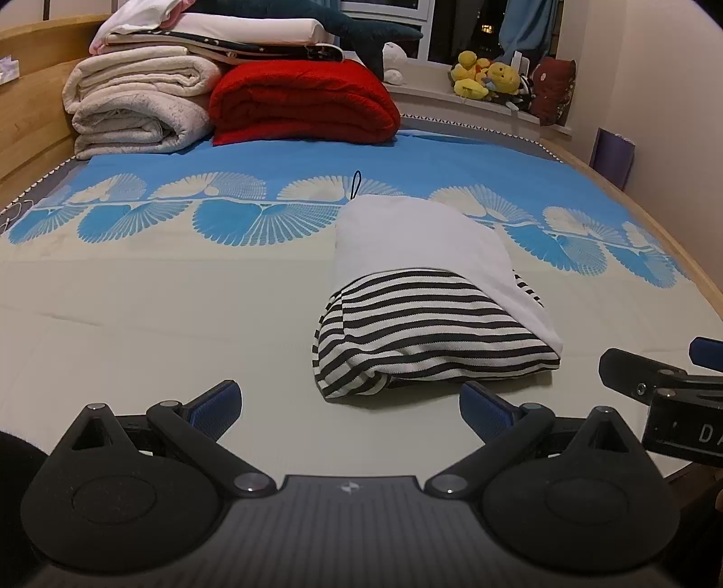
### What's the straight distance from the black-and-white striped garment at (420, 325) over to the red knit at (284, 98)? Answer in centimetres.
82.6

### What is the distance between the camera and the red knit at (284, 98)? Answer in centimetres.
81.0

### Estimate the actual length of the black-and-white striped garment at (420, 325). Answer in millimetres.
204

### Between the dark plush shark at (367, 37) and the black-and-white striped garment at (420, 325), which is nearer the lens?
black-and-white striped garment

